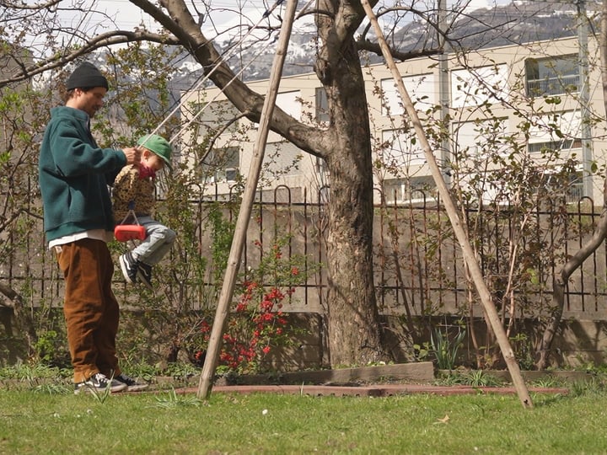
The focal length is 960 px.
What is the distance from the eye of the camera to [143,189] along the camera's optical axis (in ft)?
22.0

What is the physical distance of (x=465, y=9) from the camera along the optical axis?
368 inches

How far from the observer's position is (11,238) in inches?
368

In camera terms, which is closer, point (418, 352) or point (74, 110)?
point (74, 110)

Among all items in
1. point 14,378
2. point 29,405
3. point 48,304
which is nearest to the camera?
point 29,405

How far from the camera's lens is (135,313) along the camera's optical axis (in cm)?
940

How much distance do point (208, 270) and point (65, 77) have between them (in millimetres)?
2375

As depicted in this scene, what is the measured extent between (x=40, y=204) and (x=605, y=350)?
20.8 feet

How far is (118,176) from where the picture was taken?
6.74 meters

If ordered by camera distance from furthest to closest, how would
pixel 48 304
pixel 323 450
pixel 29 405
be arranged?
pixel 48 304 > pixel 29 405 > pixel 323 450

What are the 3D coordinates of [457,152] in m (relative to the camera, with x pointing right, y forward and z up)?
(1.53, 9.58, 0.75)

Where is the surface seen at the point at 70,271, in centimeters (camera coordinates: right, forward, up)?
(-155, 645, -29)

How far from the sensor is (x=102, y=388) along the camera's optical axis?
6.53 m

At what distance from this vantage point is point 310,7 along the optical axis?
852 cm

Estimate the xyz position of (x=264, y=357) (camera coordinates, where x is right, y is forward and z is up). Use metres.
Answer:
(-0.40, 9.97, -1.35)

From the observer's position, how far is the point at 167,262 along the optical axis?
30.4ft

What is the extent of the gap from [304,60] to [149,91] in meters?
2.70

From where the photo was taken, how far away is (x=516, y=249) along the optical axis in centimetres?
953

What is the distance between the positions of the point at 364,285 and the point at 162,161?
2.98 metres

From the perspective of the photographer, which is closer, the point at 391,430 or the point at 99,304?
the point at 391,430

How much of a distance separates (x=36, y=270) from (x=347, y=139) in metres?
3.37

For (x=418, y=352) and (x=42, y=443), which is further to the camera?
(x=418, y=352)

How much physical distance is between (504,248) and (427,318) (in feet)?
3.75
